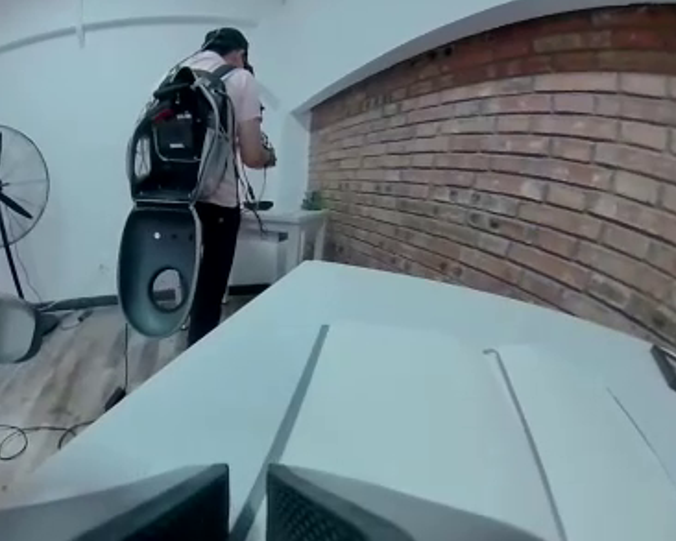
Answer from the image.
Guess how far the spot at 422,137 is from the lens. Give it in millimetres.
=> 1111 mm, roughly.
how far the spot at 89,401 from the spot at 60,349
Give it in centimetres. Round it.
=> Close to 60 cm.
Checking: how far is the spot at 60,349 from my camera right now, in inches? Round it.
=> The camera is 41 in from the spot at 60,349.
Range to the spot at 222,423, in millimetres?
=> It's roughly 132 mm from the lens.
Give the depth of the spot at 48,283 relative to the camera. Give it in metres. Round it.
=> 1.37 m from the camera.
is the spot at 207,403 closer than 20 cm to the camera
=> Yes
